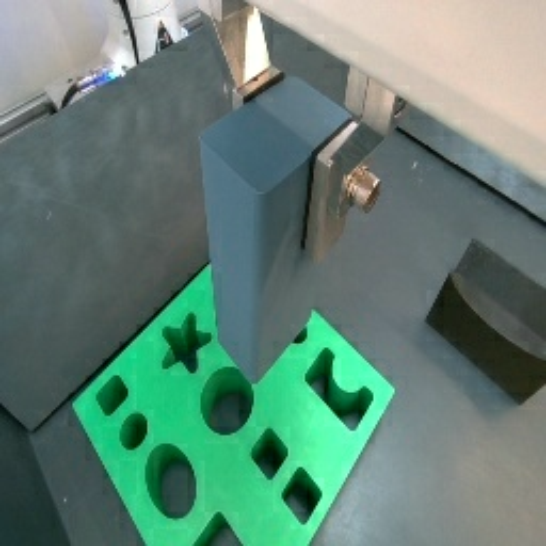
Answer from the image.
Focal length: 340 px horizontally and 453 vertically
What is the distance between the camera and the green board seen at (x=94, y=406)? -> About 33.2cm.
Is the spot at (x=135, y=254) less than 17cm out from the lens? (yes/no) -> No.
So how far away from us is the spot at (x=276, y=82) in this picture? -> About 13.6cm.
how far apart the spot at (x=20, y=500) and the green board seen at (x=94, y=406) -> About 8.1cm.
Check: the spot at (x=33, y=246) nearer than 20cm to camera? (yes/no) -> No.
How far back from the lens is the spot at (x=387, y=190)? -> About 53.5cm.
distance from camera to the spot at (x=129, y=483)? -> About 29.8cm.
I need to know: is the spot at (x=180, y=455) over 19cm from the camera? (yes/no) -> Yes.
